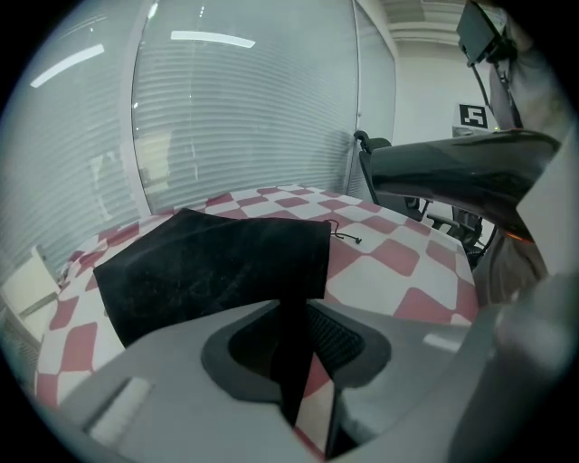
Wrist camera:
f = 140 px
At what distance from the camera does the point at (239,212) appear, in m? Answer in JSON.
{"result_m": 0.308}

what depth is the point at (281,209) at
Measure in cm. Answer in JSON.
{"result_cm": 32.1}

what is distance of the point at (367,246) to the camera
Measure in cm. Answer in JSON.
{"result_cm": 19.9}

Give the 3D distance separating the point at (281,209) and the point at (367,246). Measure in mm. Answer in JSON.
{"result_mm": 203}

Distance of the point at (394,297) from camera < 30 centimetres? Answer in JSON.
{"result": true}

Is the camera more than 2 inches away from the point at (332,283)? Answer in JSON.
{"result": true}

